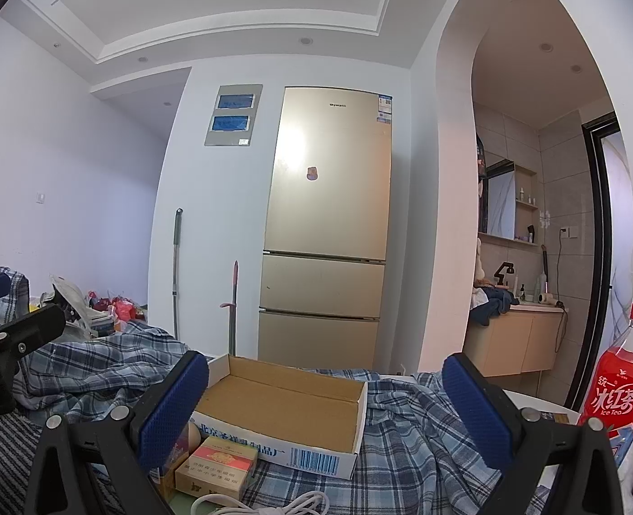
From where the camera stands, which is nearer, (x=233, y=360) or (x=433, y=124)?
(x=233, y=360)

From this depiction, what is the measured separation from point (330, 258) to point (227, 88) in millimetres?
1506

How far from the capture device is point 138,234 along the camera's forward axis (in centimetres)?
301.0

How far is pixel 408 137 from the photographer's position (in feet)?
5.499

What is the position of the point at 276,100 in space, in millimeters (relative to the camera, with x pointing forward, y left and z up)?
(1665, 274, 1074)

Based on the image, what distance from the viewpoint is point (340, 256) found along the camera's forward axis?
3.763ft

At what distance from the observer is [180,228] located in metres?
1.660

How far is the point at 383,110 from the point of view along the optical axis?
1.150 m

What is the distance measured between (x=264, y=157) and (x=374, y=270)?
103.3cm

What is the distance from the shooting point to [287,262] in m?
1.150

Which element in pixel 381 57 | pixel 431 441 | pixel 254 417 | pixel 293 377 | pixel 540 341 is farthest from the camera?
pixel 381 57

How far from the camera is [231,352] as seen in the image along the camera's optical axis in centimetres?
131.5

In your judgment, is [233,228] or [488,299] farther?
[233,228]

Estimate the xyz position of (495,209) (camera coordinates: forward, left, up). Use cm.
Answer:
(174.2, -132.8, 38.0)

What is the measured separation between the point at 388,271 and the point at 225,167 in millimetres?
1225

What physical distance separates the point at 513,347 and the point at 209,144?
88.28 inches

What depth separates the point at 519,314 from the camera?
1173mm

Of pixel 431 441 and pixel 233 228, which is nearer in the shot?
pixel 431 441

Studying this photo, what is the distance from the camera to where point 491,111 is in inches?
64.59

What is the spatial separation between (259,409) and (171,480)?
192 millimetres

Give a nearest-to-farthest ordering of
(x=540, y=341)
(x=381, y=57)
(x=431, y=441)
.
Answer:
(x=431, y=441)
(x=540, y=341)
(x=381, y=57)

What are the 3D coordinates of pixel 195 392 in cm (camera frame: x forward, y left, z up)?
(8.8, 4.6, -5.0)

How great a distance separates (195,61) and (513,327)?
2.862 m
